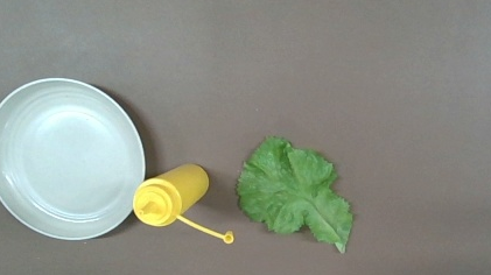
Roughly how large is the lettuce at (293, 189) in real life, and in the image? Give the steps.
Actual size ≈ 14.6 cm
Opposite edges: (240, 172), (351, 209)
Apparent size = √((351 − 240)² + (209 − 172)²) = 117 px
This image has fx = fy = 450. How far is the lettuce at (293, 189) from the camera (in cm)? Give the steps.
Distance = focal length × actual size / apparent size = 450 × 14.6 / 117 = 56.2 cm
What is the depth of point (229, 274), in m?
0.60
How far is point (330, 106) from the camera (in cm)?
55.3
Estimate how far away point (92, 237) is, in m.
0.57
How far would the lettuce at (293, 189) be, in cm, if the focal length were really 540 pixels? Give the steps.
Distance = focal length × actual size / apparent size = 540 × 14.6 / 117 = 67.4 cm
